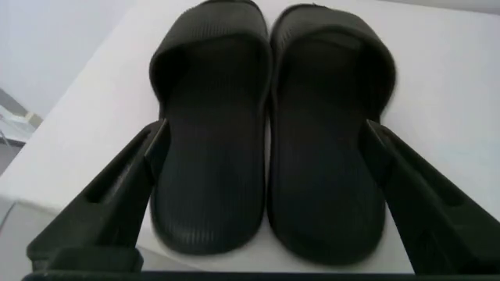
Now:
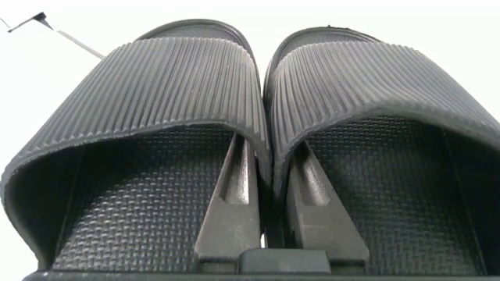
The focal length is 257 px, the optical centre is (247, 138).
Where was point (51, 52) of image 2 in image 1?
out of view
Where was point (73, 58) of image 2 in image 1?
out of view
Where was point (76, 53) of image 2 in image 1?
out of view
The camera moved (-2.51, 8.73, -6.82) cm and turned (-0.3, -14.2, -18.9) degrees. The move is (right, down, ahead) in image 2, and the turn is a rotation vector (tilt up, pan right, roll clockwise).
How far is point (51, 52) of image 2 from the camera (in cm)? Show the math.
In image 1: out of view, so can't triangulate
Estimated depth ≈ 158.7 cm
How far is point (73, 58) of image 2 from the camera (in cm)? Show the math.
In image 1: out of view, so can't triangulate
Estimated depth ≈ 155.0 cm
